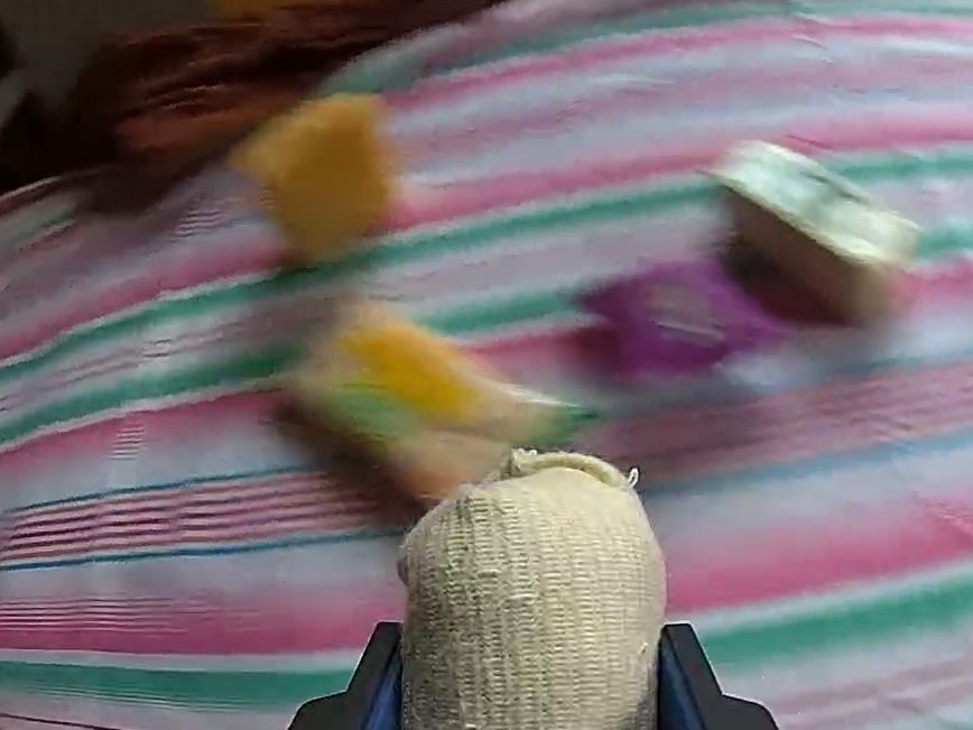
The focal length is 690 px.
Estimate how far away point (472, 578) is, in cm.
9.3
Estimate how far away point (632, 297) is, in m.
0.21
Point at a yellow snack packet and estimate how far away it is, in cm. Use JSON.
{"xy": [414, 393], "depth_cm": 22.4}
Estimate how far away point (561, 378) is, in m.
0.24
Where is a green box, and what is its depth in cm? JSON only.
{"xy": [817, 230], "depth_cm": 20.7}
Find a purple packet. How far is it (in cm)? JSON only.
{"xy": [672, 325], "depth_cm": 20.5}
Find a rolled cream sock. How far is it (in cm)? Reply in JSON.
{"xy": [531, 662], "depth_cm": 9.0}
